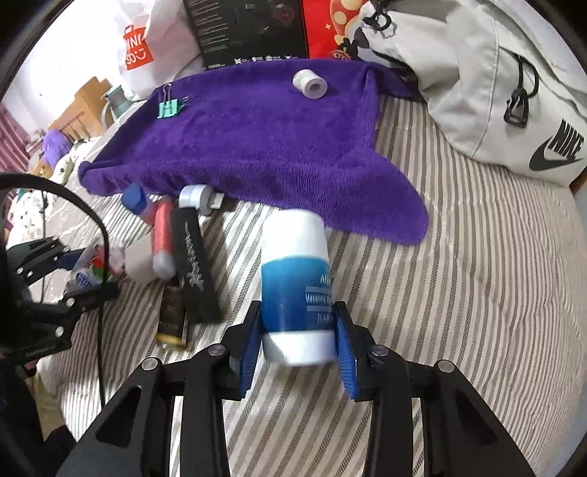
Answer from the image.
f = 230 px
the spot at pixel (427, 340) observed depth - 10.9 centimeters
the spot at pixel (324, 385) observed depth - 10.7 centimeters
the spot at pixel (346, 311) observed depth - 10.1 centimeters
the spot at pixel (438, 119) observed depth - 16.4 centimeters
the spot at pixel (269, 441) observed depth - 9.4 centimeters
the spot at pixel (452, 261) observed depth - 12.7 centimeters
